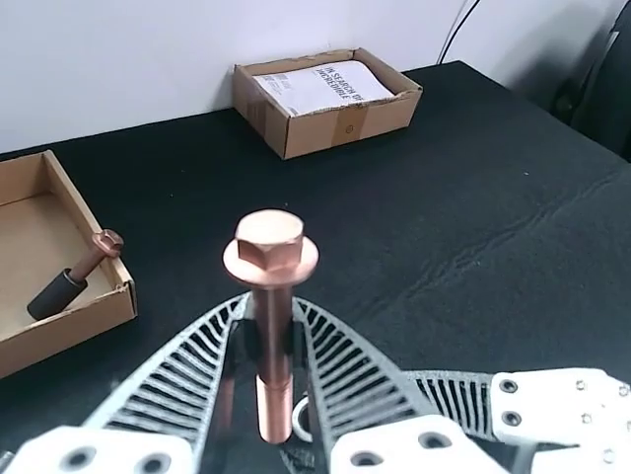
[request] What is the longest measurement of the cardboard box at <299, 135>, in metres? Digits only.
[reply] 0.204
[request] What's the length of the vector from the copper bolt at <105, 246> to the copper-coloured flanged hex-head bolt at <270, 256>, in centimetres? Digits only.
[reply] 21.4
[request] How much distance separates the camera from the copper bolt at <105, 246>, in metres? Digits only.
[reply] 0.275
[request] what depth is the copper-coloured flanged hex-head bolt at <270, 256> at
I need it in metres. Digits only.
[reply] 0.096
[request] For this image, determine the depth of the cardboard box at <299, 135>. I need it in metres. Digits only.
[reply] 0.440
